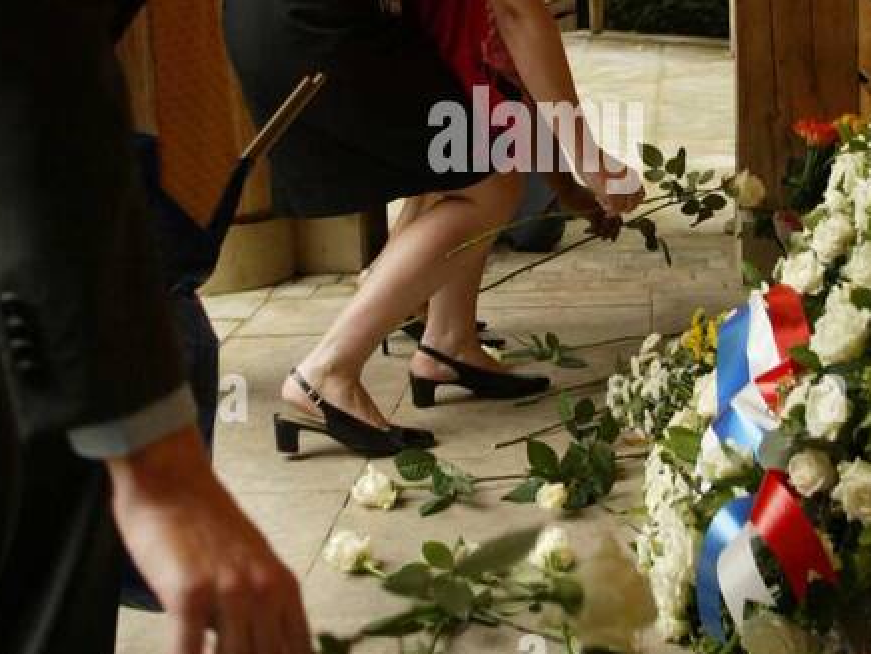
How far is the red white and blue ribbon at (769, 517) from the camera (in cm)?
186.7
